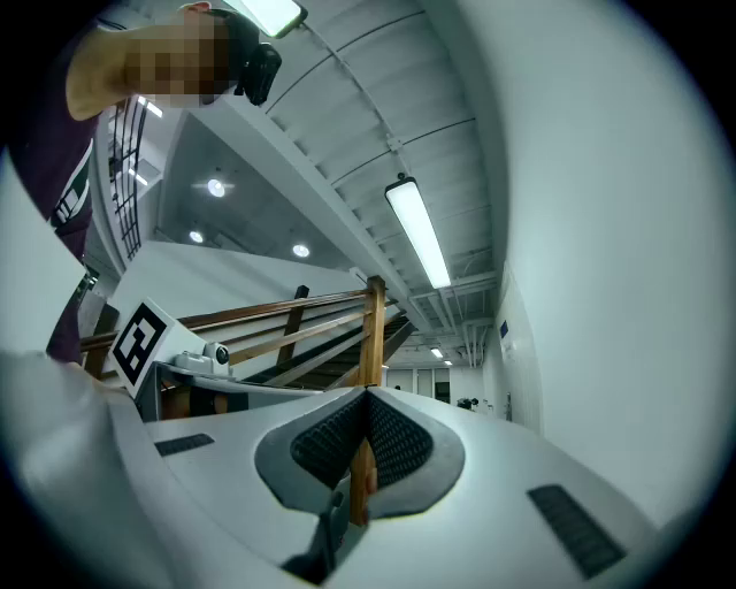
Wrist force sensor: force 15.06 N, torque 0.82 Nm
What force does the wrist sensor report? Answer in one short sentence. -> The wrist sensor reports a force of 15.06 N.
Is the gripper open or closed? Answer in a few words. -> Closed, with the fingertips together
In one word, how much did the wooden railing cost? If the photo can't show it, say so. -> Unknown
what is the distance from camera to the railing post @ (373,333) minus the distance to the ceiling lamp @ (419,230) -> about 0.41 metres
How far off is the railing post @ (373,333) from the ceiling lamp @ (419,230)? -> about 0.95 metres
Compute the depth of point (485,239) in camera coordinates. -> about 1.53 metres
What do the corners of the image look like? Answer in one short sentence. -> The corners are dark because of the round fisheye view.
